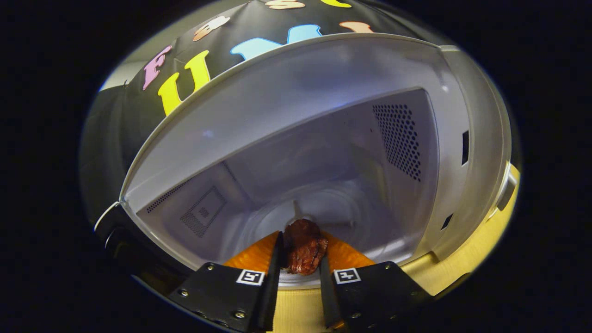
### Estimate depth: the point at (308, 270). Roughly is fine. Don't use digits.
Nine centimetres

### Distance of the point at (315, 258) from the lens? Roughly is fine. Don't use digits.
Nine centimetres

